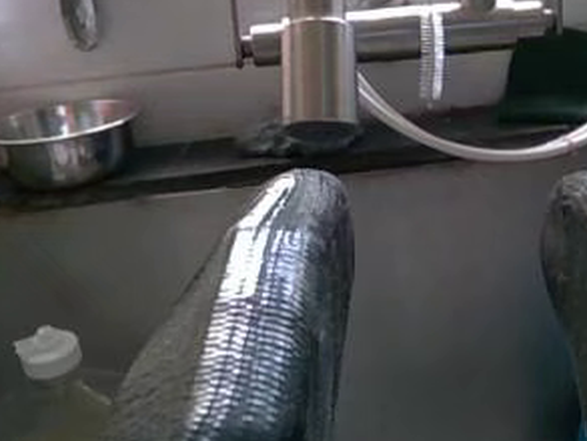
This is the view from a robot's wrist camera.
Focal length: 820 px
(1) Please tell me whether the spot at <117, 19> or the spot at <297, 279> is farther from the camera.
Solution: The spot at <117, 19>.
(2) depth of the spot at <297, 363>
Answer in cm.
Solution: 6.5 cm.
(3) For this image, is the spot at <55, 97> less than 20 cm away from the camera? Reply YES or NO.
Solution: NO.
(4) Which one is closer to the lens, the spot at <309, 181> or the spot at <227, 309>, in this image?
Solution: The spot at <227, 309>.
